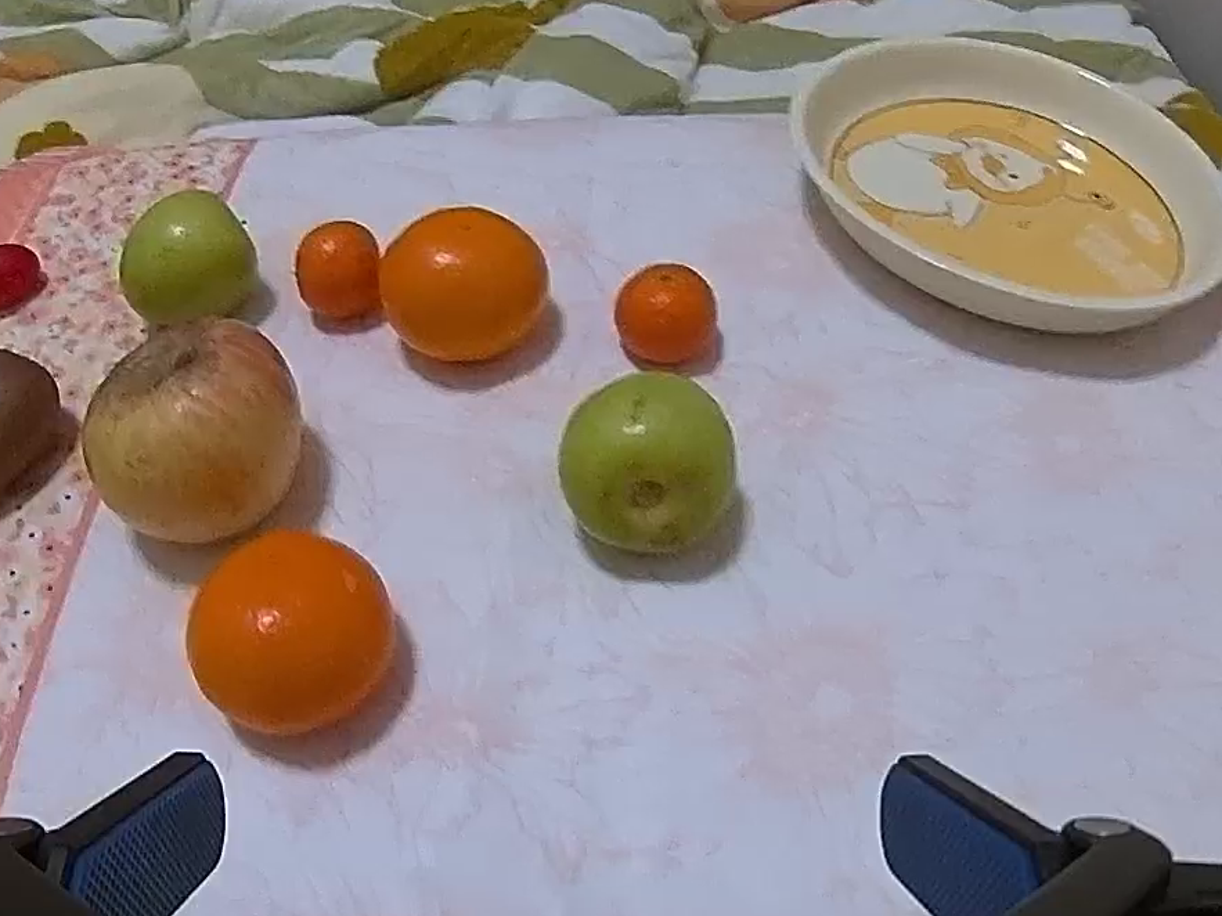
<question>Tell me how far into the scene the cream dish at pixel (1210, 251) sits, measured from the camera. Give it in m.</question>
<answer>I'd estimate 0.360 m.</answer>
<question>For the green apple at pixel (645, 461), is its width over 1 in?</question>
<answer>Yes.</answer>
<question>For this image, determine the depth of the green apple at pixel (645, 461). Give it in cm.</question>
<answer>It's roughly 29.0 cm from the lens.</answer>
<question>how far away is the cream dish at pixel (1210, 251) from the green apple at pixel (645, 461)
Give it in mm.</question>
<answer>279 mm or so.</answer>
